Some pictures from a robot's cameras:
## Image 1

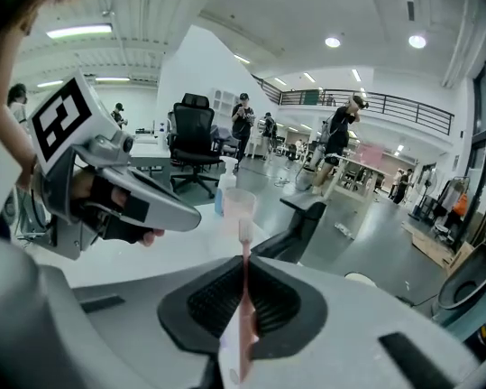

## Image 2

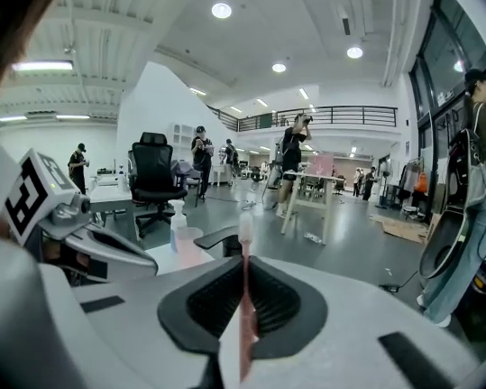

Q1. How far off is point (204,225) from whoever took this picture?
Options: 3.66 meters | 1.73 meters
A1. 1.73 meters

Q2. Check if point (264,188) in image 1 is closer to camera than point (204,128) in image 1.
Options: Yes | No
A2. No

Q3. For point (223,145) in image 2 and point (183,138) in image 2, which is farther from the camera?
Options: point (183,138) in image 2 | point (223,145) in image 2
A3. point (223,145) in image 2

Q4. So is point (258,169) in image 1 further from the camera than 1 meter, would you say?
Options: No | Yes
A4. Yes

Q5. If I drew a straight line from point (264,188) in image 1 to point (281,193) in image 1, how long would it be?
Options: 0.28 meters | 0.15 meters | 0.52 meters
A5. 0.28 meters

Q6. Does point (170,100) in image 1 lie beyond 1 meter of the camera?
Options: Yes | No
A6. Yes

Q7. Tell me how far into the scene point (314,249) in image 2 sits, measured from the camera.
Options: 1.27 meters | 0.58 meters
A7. 1.27 meters

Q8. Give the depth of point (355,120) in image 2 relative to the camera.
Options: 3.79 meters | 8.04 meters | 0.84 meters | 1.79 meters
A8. 3.79 meters

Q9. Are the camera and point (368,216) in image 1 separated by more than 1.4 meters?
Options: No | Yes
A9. Yes

